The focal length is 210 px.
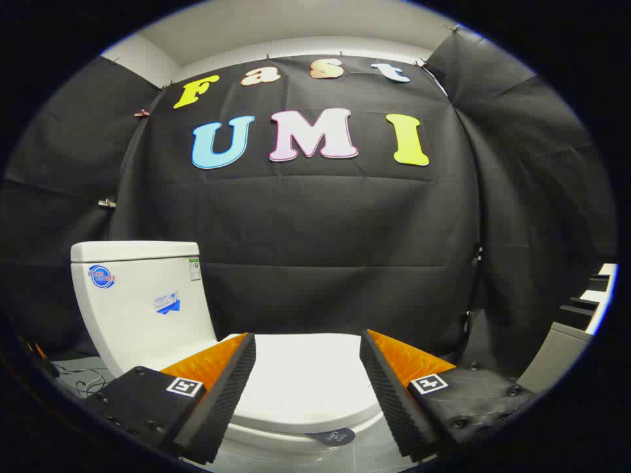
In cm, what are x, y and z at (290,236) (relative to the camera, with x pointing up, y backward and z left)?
(-0.1, -83.6, 10.0)

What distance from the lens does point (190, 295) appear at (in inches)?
18.42

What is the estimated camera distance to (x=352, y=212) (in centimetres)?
82.5

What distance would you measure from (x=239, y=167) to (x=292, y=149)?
0.249 metres

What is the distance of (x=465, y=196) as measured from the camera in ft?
2.619

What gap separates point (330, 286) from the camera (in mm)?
832

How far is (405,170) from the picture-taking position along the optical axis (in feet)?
2.664

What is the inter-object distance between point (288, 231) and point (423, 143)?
784 millimetres

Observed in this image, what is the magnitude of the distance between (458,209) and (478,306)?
58.1cm

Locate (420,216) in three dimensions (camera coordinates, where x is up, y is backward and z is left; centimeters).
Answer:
(9.8, -81.2, -44.2)

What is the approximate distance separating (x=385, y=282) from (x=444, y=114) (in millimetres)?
1081

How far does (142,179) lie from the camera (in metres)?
0.862

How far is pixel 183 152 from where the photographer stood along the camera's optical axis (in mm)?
855

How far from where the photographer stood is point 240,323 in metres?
0.848
